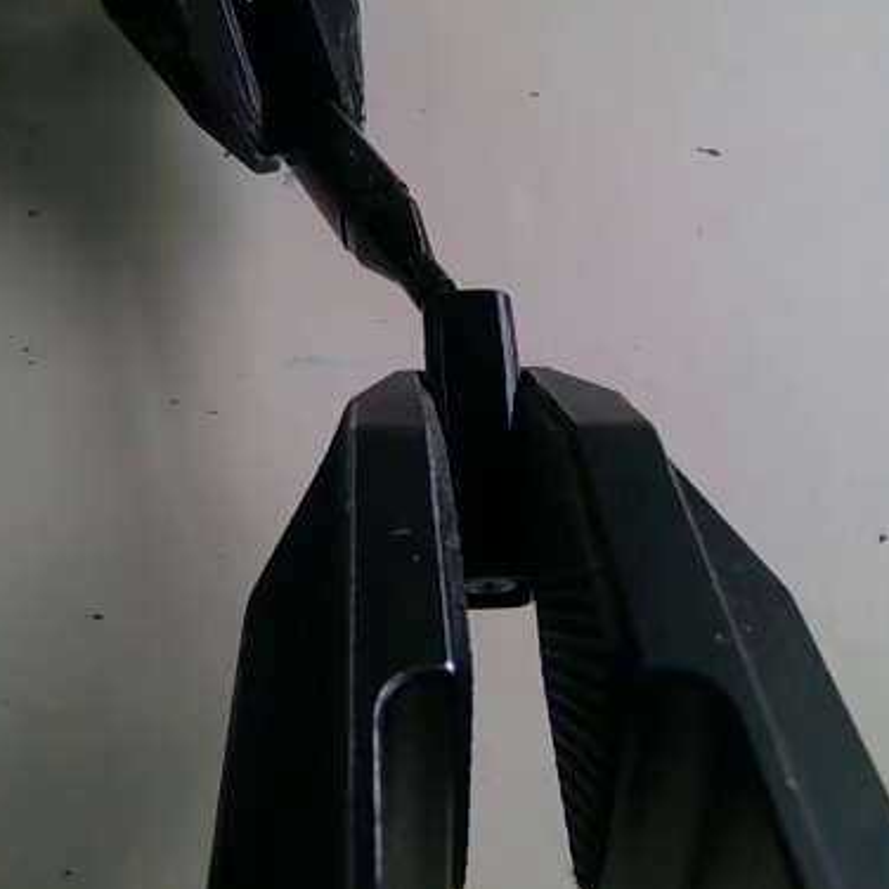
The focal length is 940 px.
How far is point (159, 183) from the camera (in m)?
0.17
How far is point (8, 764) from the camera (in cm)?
11.0
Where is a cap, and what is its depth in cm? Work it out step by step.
Position in the image: (474, 377)
Endpoints: (468, 290), (488, 606)
Span in the image = √((488 − 468)² + (606 − 290)²) = 317 px
Real span ≈ 3.4 cm
Distance = focal length × real span ÷ span in the image = 940 × 3.4 ÷ 317 = 10.1 cm
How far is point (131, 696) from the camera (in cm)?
11.6
